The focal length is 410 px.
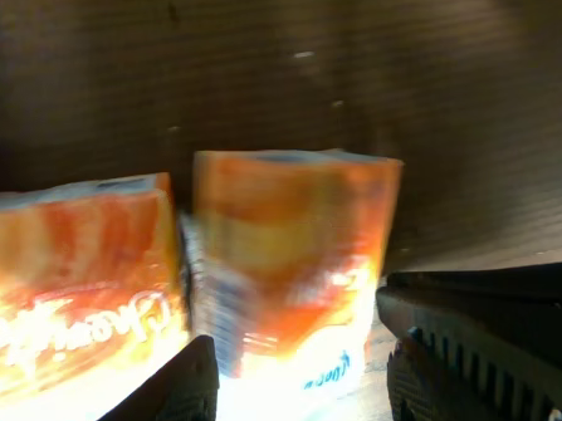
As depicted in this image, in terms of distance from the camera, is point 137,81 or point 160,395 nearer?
point 160,395

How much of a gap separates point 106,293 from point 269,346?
0.149 ft

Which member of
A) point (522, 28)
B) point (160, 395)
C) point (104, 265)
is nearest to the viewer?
point (160, 395)

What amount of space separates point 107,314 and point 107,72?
0.217ft

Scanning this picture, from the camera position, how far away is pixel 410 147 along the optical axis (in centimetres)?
13.7

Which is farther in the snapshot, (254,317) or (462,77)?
(462,77)

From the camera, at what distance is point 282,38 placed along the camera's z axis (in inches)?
4.74

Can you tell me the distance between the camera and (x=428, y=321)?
114mm

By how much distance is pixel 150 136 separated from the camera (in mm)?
122

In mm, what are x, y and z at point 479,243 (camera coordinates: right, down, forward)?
(76, 12, 152)

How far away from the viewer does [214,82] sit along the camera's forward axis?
12.1 cm

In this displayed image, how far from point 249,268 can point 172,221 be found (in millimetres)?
23

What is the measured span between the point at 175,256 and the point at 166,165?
0.102 feet

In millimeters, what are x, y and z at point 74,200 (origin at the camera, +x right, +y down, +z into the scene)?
(-49, -2, 100)

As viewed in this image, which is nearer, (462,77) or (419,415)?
(419,415)

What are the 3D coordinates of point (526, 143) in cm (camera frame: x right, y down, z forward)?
(8.9, -2.4, 14.4)

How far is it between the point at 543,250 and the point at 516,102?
0.062 meters

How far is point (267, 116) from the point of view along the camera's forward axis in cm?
12.6

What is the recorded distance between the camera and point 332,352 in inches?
4.70

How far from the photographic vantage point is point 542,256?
0.159 metres

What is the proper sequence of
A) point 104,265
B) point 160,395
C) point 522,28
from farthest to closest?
point 522,28
point 104,265
point 160,395

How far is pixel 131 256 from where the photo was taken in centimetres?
10.5

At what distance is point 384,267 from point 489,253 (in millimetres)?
44
